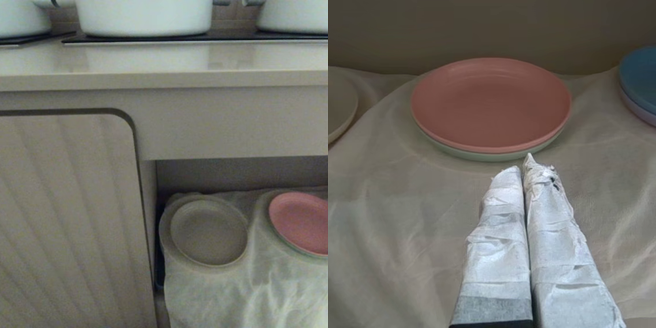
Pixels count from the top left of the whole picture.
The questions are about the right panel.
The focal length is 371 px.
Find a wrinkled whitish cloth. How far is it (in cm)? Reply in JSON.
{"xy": [364, 229], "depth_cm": 40.8}
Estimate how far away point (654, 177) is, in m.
0.413
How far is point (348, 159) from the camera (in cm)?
41.8
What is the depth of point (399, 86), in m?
0.528
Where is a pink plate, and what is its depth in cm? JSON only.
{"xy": [491, 102], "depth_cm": 48.7}
